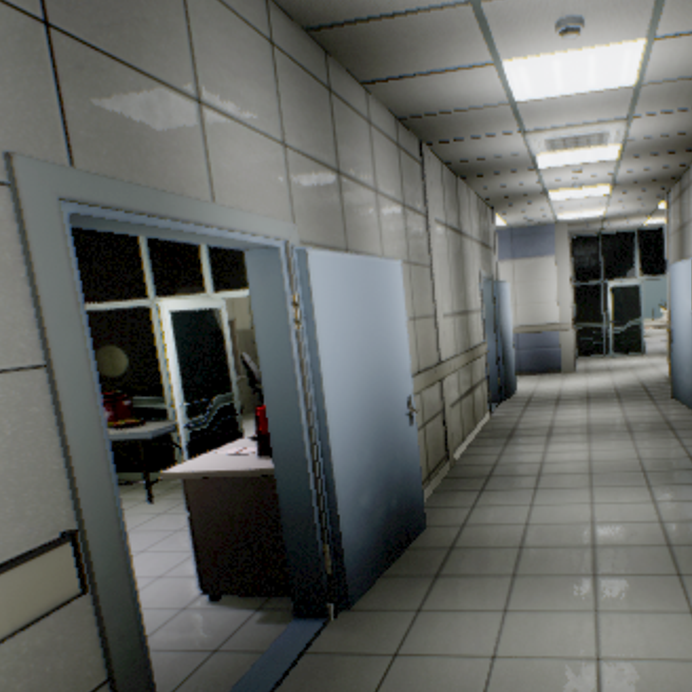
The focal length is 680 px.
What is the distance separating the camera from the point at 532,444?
7.78 meters

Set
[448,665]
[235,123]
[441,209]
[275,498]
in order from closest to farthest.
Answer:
1. [448,665]
2. [235,123]
3. [275,498]
4. [441,209]

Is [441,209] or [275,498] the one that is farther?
[441,209]

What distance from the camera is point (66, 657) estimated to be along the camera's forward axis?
6.54ft

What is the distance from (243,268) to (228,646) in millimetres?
4803

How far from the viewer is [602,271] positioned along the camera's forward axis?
17.6 m

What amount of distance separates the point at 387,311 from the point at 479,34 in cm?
176

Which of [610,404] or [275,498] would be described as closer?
[275,498]

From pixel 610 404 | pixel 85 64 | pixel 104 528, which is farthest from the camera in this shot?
pixel 610 404

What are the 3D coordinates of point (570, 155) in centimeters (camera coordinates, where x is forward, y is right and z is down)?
(783, 262, -217)

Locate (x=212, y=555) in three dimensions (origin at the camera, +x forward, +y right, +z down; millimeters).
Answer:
(4203, -803, 1309)

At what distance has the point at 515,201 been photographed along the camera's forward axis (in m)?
11.1

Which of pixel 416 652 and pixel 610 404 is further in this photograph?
pixel 610 404

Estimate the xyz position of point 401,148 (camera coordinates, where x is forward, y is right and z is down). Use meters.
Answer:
(6.20, 0.54, -1.68)

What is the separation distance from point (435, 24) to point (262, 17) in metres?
1.04

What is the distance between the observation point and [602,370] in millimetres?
14737

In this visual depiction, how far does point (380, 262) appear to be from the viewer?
4.63 meters

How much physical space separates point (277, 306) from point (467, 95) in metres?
2.85

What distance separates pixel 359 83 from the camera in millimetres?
5168

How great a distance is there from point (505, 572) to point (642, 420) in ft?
17.3

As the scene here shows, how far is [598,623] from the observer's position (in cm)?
321

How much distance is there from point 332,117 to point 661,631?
3609 millimetres

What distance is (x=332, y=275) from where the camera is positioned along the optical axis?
12.9ft
